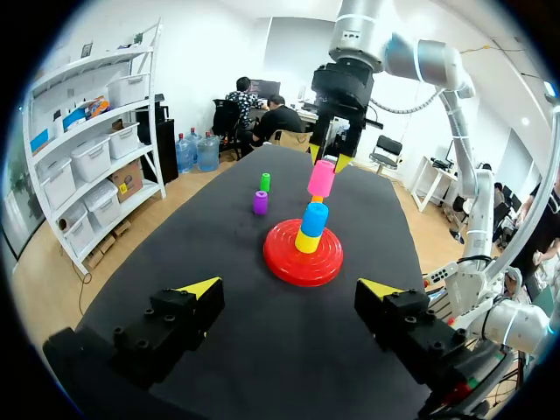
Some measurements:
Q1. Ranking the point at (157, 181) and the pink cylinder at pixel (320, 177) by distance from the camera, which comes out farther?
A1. point at (157, 181)

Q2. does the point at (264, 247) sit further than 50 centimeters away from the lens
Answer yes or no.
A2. no

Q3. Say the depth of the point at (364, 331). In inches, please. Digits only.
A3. 10.3

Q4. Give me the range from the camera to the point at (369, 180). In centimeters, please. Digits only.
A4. 81.9

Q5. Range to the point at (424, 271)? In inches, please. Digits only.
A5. 46.9

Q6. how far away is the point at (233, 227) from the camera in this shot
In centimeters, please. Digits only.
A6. 41.8

